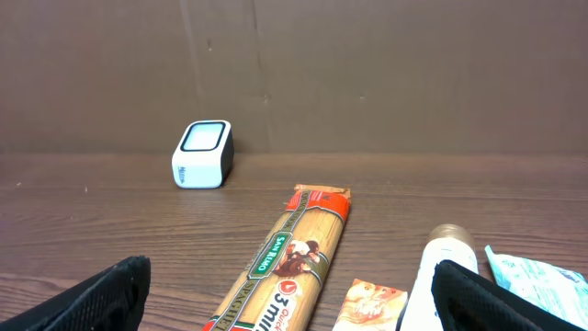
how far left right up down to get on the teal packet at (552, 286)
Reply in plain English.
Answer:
Lining the jaws up with the teal packet at (552, 286) requires a translation of 23.6 centimeters right and 14.1 centimeters down.
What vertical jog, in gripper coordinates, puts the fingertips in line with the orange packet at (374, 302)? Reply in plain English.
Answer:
In the tool frame, the vertical correction needed to align with the orange packet at (374, 302) is 14.9 centimeters down.
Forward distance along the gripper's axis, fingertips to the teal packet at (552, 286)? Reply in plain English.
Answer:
The gripper's remaining advance to be level with the teal packet at (552, 286) is 12.8 centimeters.
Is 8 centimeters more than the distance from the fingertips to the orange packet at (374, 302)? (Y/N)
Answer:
N.
